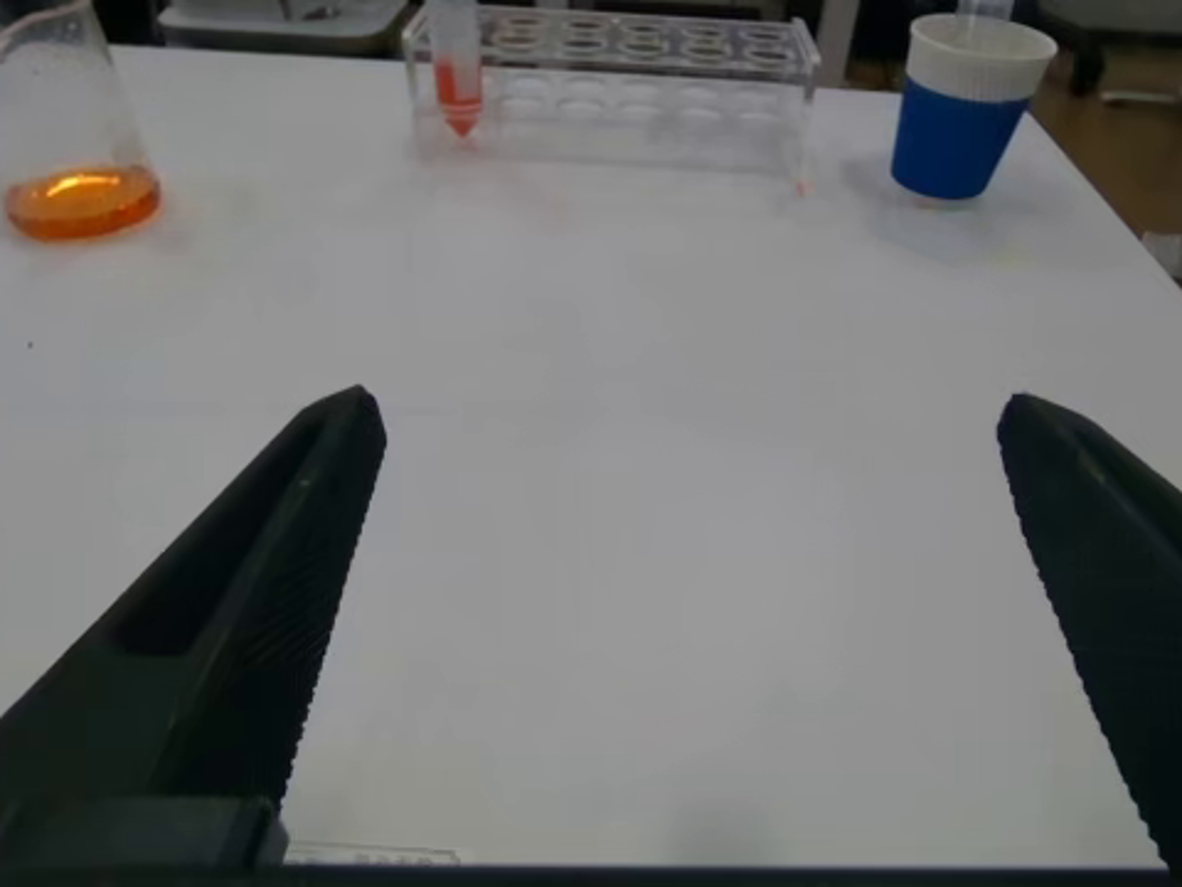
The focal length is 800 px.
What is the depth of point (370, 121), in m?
0.54
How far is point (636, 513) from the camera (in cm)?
30.0
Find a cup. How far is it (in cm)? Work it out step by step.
Location: (978, 57)
Endpoints: (901, 99), (1020, 116)
Size in pixels = √((1020 − 901)² + (116 − 99)²) = 120 px
Real size ≈ 6.6 cm
Depth = focal length × real size / size in pixels = 800 × 6.6 / 120 = 44.0 cm
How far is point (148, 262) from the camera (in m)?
0.40
